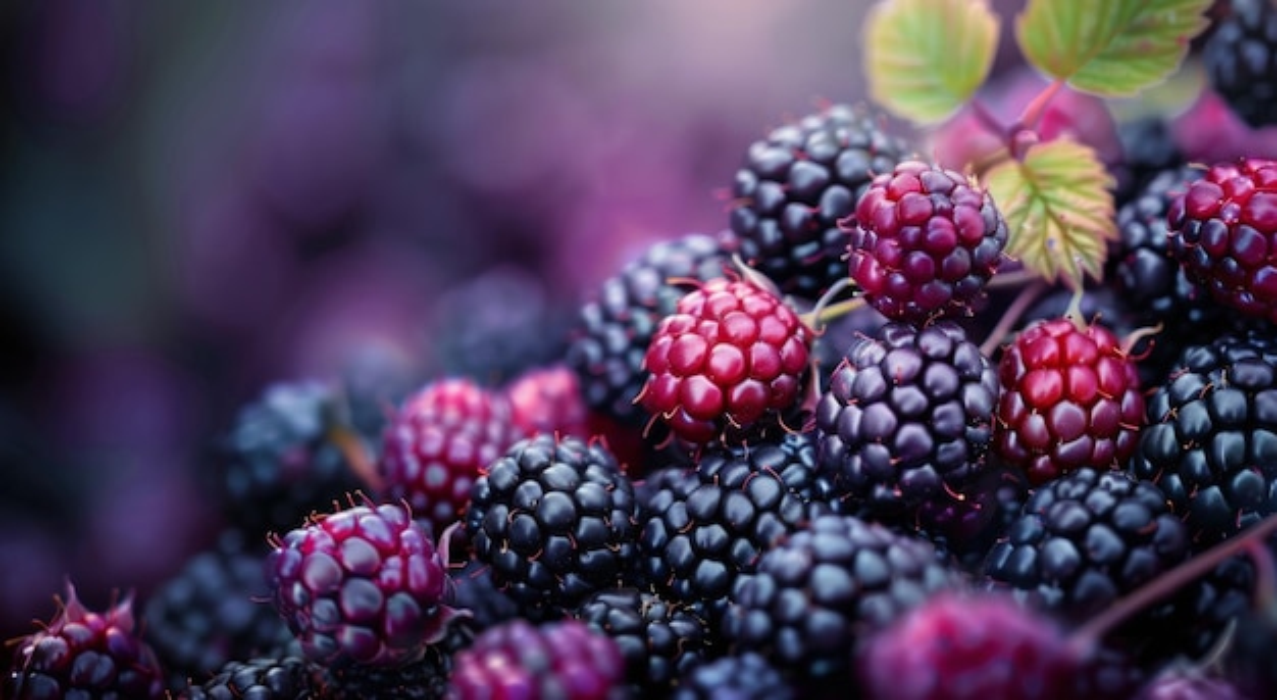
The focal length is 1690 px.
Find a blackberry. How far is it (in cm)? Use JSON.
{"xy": [831, 594], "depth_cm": 17.1}
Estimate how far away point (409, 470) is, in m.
0.225
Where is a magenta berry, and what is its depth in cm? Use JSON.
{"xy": [362, 586], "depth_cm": 18.6}
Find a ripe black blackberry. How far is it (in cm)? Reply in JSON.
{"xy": [1098, 558], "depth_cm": 17.8}
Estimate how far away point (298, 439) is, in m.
0.256
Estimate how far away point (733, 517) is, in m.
0.194
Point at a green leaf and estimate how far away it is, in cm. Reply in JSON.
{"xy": [1057, 209], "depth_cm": 21.4}
